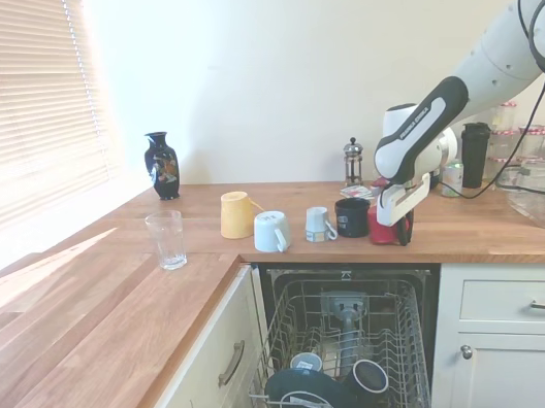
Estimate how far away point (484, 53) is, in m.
0.619
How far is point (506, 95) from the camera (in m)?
0.644
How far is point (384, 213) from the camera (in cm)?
93.4
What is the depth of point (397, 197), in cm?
94.4
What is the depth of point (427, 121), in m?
0.706
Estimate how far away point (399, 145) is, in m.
0.770
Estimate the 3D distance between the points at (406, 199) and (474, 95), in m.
0.358
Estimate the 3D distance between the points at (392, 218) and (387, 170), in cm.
17.2
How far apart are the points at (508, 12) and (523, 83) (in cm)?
10.7
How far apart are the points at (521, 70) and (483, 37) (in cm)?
7.8
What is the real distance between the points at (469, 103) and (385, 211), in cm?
32.9
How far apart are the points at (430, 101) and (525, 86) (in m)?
0.141
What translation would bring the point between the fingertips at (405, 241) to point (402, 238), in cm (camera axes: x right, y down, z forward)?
-1.2, -0.8, -1.6
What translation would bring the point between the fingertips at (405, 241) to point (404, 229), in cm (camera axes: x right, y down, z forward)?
-1.3, -3.2, -4.2
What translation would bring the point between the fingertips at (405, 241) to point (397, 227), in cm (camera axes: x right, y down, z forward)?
-2.6, -3.7, -3.2
